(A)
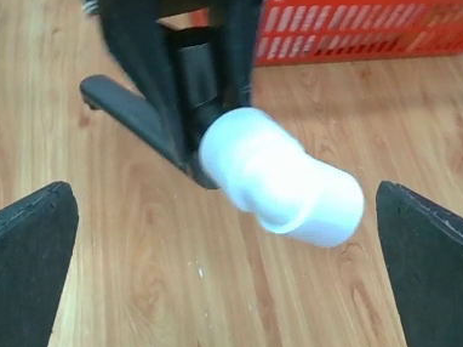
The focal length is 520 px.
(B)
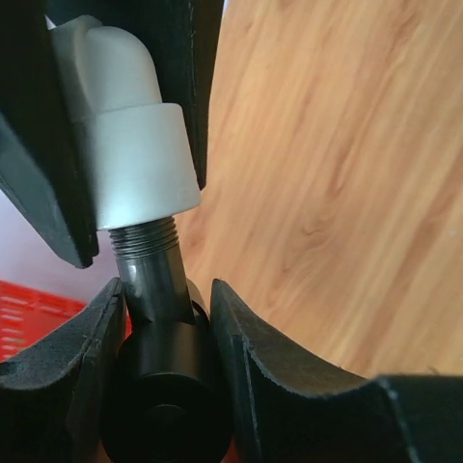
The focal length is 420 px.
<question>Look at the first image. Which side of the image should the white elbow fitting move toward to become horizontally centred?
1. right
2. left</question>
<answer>2</answer>
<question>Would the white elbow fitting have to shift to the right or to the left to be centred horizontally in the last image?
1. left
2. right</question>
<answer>2</answer>
